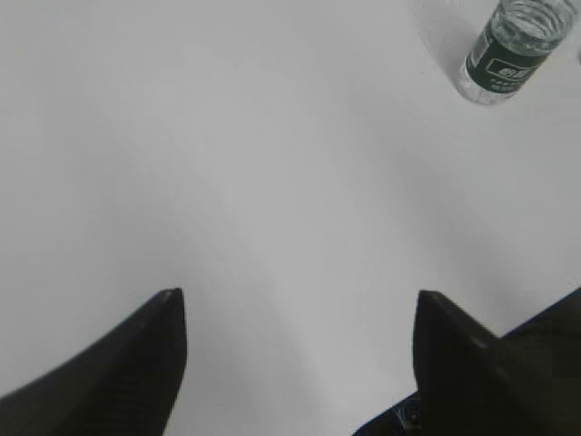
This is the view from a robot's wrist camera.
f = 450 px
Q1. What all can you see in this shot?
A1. A clear container with a dark green label on a white surface, two dark gripper fingers, and something black at the lower right.

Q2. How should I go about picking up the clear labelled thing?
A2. Grip it gently around the labelled side and keep it upright, since it looks like thin clear material that could dent or tip.

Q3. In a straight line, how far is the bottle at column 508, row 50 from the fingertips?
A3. 34.2cm.

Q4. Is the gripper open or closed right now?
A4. Open, jaws well apart

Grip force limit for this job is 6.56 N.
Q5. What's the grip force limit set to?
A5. 6.56 N

